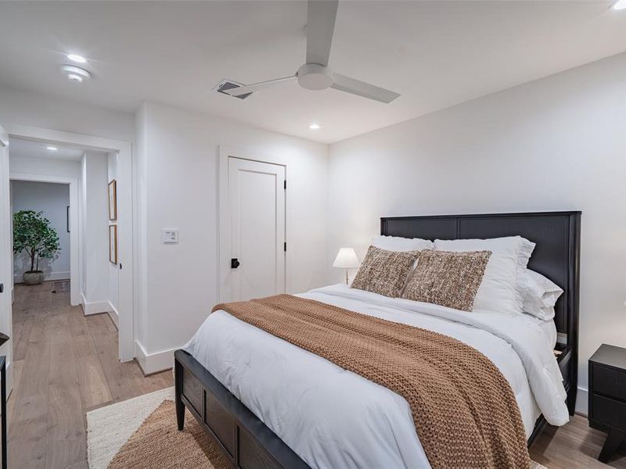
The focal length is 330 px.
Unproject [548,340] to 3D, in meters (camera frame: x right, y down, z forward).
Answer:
(1.51, 0.68, 2.09)

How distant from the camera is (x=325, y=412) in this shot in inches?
47.5

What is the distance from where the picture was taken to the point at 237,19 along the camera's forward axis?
181 cm

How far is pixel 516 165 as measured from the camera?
2682mm

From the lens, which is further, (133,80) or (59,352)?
(59,352)

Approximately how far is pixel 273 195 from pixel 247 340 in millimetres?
2363

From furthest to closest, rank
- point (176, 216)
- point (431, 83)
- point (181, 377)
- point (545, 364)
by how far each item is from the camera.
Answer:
point (176, 216)
point (431, 83)
point (181, 377)
point (545, 364)

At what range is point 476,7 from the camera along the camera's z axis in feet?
5.59

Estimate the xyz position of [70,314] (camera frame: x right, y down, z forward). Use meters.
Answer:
(-3.63, 1.20, 4.93)

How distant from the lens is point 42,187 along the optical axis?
766 centimetres

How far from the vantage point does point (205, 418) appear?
1.90 metres

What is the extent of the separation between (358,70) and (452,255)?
1529 millimetres

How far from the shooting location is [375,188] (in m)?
3.82

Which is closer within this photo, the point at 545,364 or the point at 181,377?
the point at 545,364

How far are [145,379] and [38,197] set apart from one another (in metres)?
7.09

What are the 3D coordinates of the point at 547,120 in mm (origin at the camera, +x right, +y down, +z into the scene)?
(1783, -866, 2496)

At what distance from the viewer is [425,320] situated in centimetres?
202

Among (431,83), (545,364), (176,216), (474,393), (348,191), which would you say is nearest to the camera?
(474,393)

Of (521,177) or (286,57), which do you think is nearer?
(286,57)

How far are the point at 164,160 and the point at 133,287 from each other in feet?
4.33

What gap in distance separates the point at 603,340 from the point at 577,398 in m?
0.47

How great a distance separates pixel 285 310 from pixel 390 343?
2.75 ft

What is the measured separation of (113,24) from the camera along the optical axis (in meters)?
1.86
